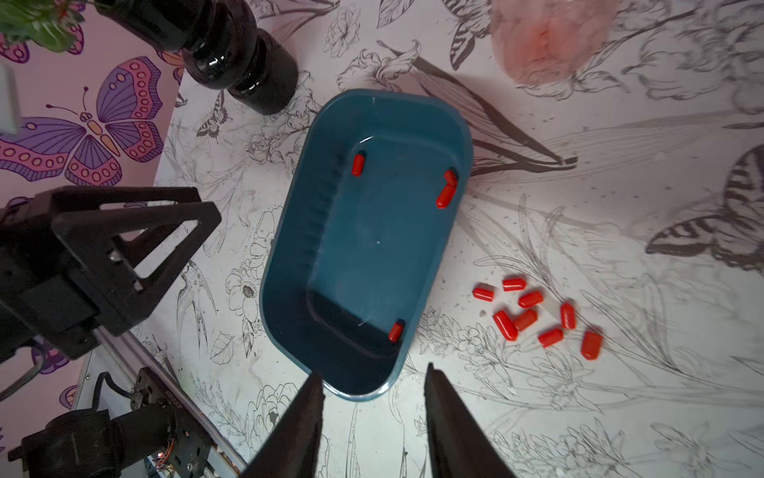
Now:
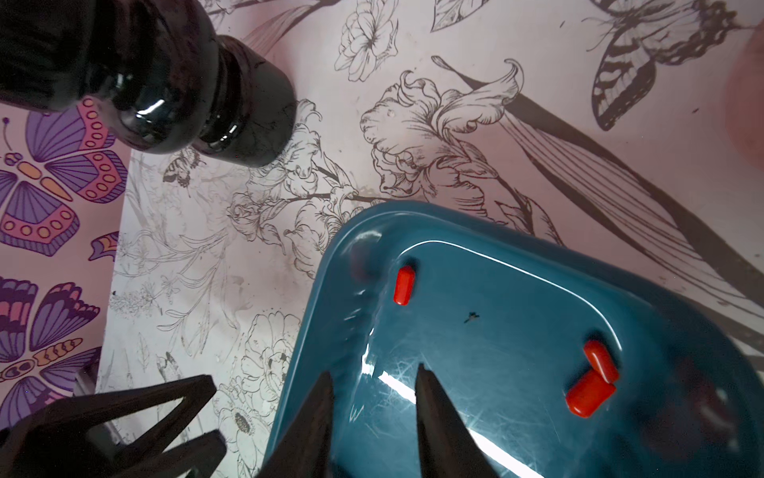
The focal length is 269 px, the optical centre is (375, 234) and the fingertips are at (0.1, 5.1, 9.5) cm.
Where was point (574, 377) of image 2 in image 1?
[442, 192]
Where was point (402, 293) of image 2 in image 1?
[357, 168]
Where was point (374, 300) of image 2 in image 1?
[339, 176]
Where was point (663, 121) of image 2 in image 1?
[478, 63]
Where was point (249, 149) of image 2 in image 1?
[267, 98]
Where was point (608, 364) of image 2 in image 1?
[454, 180]
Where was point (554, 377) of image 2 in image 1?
[433, 195]
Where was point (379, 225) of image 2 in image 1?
[344, 107]
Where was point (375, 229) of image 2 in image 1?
[341, 110]
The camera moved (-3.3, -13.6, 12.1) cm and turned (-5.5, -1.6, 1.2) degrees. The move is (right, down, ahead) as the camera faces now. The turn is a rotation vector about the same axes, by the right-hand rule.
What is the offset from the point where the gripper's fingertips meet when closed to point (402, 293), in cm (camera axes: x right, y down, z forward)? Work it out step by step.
Match in image 1: (357, 168)
Lens distortion: small, but non-square pixels can throw off triangulation
Estimated depth ≈ 18.2 cm
Right of the camera ≈ 1.9 cm
Down from the camera ≈ 3.7 cm
Offset = (right, down, depth) − fingertips = (1.9, 3.7, 18.2) − (0.1, 5.1, 9.5) = (1.8, -1.4, 8.7) cm
Between the fingers? no
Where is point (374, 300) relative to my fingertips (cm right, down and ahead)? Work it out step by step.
Match in image 1: (339, 176)
Lens distortion: small, but non-square pixels can throw off triangulation
Estimated depth ≈ 19.5 cm
Right of the camera ≈ -0.1 cm
Down from the camera ≈ 4.5 cm
Offset = (right, down, depth) − fingertips = (-0.1, 4.5, 19.5) − (0.1, 5.1, 9.5) = (-0.2, -0.6, 10.0) cm
Between the fingers? no
